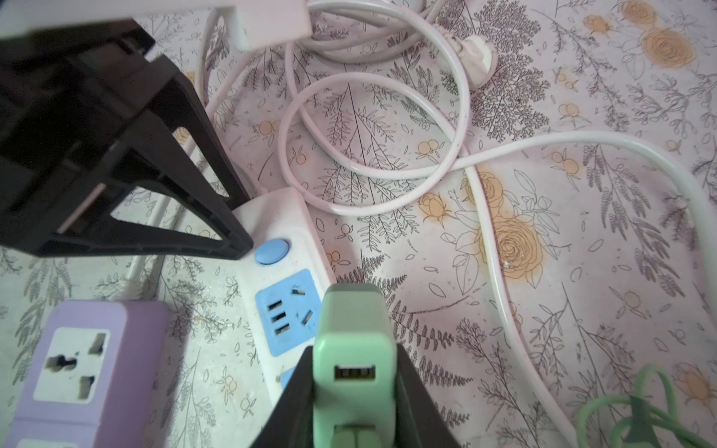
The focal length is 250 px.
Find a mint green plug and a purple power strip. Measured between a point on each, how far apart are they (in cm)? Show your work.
Mint green plug: at (354, 346), depth ≈ 7.4 cm
Purple power strip: at (103, 422), depth ≈ 13.0 cm
Difference across the image ≈ 14.5 cm
Depth difference = 13.0 - 7.4 = 5.6 cm
Distance = sqrt(difference across the image^2 + depth difference^2) = sqrt(14.5^2 + 5.6^2) = 15.5 cm
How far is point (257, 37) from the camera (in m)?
0.092
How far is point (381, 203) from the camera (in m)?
0.182
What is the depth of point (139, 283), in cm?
17.0
